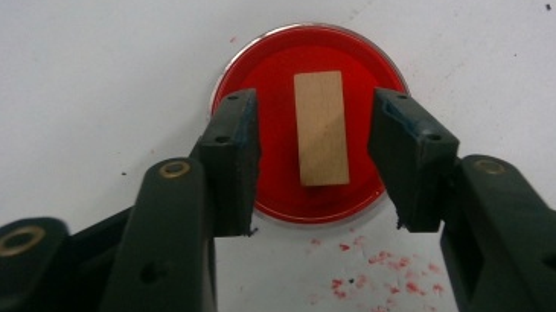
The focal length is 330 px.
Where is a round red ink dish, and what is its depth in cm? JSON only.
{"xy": [300, 49], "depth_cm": 13.1}
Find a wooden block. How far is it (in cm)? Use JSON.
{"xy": [317, 85], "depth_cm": 10.3}
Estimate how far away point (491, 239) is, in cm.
5.7
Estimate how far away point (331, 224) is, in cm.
13.7
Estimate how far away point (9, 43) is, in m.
0.153
